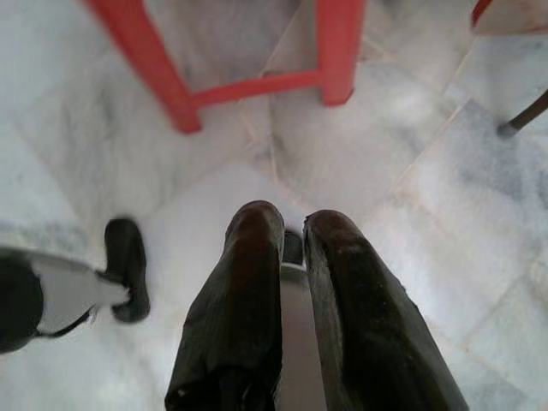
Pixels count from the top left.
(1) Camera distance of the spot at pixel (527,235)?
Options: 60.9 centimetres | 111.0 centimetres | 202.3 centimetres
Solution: 60.9 centimetres
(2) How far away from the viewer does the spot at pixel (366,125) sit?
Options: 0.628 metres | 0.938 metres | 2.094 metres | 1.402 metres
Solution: 0.628 metres
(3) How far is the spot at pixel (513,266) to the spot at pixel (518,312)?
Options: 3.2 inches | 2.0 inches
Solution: 3.2 inches
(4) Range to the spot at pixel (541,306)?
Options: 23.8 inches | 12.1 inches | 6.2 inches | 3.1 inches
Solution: 23.8 inches
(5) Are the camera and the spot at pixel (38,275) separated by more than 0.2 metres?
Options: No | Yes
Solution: Yes
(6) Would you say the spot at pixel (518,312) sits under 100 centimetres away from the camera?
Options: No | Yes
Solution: Yes
